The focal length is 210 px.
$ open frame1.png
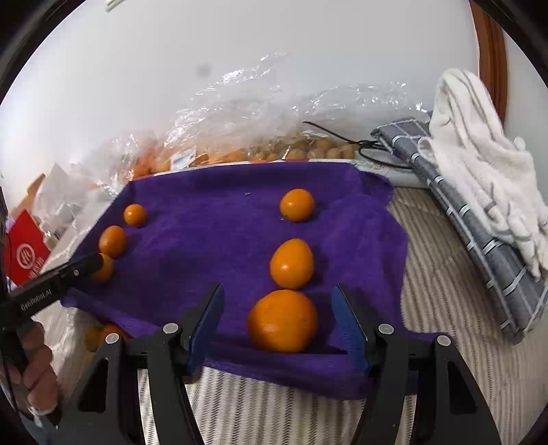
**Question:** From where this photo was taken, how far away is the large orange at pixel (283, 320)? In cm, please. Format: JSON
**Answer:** {"value_cm": 10.5}

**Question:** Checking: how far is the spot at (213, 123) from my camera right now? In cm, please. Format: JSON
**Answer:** {"value_cm": 31.0}

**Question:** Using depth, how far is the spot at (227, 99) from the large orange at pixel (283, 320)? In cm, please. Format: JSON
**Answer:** {"value_cm": 34.7}

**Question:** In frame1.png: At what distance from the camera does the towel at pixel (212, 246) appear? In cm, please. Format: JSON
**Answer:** {"value_cm": 19.9}

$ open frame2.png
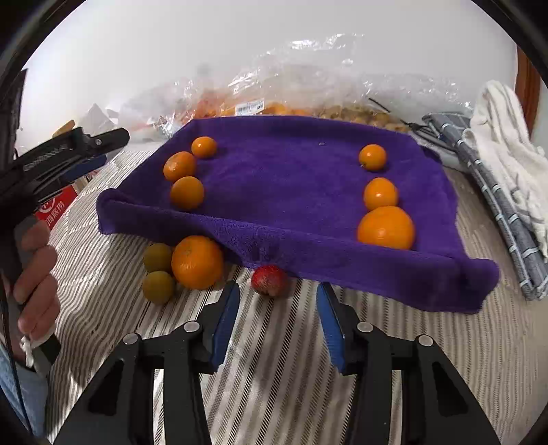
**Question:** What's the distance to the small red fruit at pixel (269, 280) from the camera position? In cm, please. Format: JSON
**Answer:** {"value_cm": 13.0}

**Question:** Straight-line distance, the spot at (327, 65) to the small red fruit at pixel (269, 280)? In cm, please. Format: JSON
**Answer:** {"value_cm": 36.2}

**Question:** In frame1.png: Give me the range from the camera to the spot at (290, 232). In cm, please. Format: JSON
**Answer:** {"value_cm": 19.9}

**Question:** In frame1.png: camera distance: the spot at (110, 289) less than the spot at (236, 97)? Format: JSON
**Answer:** {"value": true}

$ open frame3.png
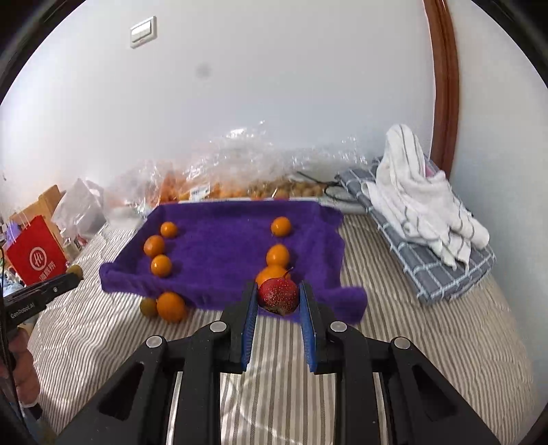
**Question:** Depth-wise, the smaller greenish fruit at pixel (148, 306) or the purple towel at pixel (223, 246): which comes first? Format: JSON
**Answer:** {"value": "smaller greenish fruit"}

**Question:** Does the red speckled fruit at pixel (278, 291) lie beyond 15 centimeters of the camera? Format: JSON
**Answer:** {"value": false}

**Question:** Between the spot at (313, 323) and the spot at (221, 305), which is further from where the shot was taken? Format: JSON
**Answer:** {"value": "spot at (221, 305)"}

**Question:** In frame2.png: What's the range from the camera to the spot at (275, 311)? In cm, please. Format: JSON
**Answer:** {"value_cm": 13.4}

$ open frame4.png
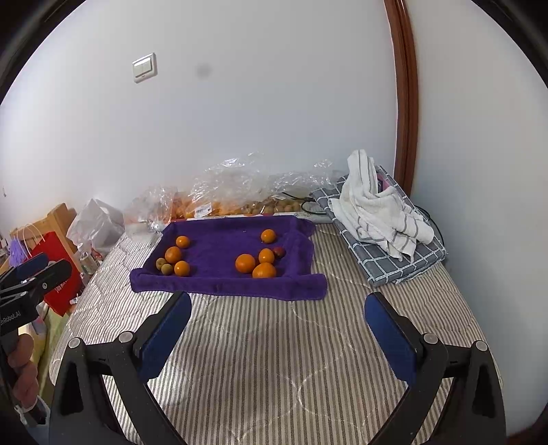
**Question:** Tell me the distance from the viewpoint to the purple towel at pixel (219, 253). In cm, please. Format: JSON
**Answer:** {"value_cm": 46.5}

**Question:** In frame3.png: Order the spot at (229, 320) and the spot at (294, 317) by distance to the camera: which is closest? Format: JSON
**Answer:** {"value": "spot at (229, 320)"}

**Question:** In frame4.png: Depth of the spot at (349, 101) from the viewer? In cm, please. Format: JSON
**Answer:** {"value_cm": 51.3}

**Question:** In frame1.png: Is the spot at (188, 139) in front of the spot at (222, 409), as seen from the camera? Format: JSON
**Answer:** {"value": false}

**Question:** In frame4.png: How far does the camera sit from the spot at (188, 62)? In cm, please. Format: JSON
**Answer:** {"value_cm": 42.4}

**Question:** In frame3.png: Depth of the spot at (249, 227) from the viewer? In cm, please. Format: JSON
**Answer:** {"value_cm": 37.9}

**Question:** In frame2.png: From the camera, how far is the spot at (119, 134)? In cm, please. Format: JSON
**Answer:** {"value_cm": 13.0}

